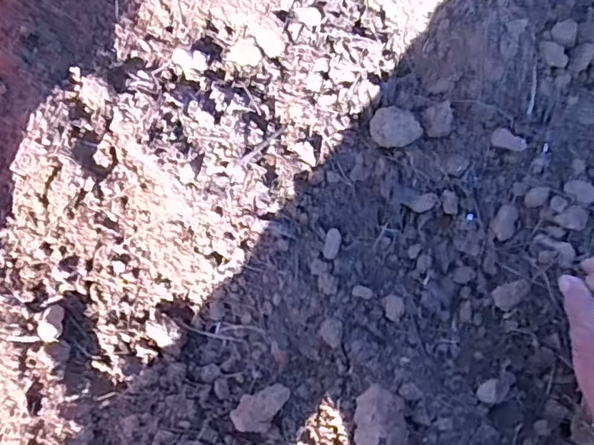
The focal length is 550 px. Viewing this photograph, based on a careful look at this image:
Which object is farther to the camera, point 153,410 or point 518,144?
point 518,144

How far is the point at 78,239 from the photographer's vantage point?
459mm

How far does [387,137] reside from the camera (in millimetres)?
484

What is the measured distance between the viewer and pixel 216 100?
0.499 meters

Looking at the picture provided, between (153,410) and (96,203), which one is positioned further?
(96,203)

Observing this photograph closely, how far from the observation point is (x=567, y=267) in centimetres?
44.9

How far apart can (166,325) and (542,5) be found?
474 mm

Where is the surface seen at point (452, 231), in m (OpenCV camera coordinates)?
(0.134, 0.008, 0.481)

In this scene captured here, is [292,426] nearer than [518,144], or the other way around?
[292,426]

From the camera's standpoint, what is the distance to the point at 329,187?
0.479 meters

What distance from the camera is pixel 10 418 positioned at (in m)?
0.397

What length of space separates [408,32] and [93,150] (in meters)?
0.332

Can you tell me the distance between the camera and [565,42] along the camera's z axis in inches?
20.93

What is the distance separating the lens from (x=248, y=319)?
43.4 cm

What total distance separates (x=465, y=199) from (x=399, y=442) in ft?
0.703

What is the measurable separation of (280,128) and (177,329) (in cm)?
20.2

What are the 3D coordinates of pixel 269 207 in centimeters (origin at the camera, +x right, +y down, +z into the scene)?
(-2.3, -1.3, 45.9)

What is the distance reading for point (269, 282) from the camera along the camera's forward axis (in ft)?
1.453

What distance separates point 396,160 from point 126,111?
24.9cm

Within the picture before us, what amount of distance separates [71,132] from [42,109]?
0.100ft

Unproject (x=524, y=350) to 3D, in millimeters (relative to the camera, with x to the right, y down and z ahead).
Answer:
(183, 103, 453)
